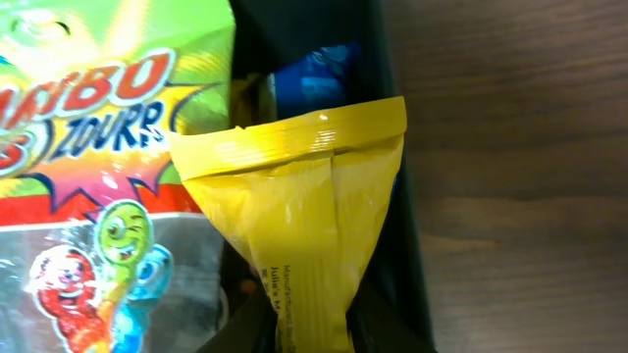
depth from camera for the glossy yellow foil packet seen at (298, 226)
(a) 139 mm (b) 75 mm

b

Report the depth value at pixel (313, 184).
(a) 78 mm (b) 210 mm (c) 128 mm (d) 345 mm

a

is the camera less than 53 mm away from the blue packet seen at (316, 79)
(a) Yes (b) No

b

Pixel (610, 35) nearer to the lens than pixel (261, 224)?
(a) Yes (b) No

b

Hey, which is nearer the camera, pixel (57, 331) or pixel (513, 210)?
(a) pixel (57, 331) (b) pixel (513, 210)

a

Depth to pixel (96, 241), please.
(a) 176 mm (b) 89 mm (c) 349 mm

b

How far is pixel (96, 241) to the blue packet seen at (316, 79)?
(a) 56 mm (b) 96 mm (c) 164 mm

b

